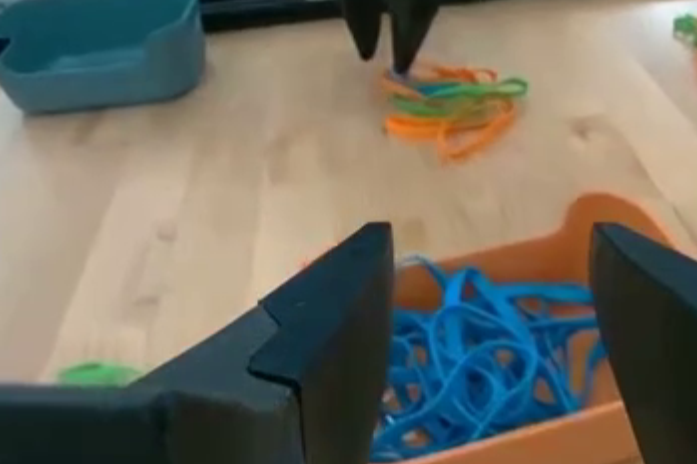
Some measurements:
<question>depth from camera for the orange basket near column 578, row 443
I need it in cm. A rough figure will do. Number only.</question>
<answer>21</answer>
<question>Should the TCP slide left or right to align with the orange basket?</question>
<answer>right</answer>
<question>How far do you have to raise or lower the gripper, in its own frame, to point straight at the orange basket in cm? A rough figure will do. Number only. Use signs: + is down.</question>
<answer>11</answer>
